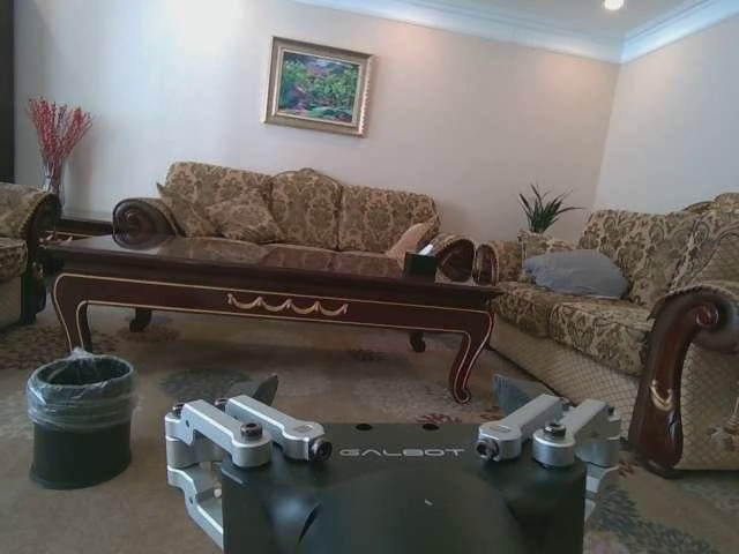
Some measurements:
Of the point at [663, 421] and the point at [435, 99], the more distant from the viewpoint is the point at [435, 99].
The point at [405, 177] sits 3.8 m from the camera.
Checking the point at [380, 109] against the point at [491, 257], the farther from the camera turns out to be the point at [380, 109].
The camera is separated from the point at [101, 156] by 3.5 m.
In camera coordinates, the point at [595, 241] has a depth of 2.8 m.
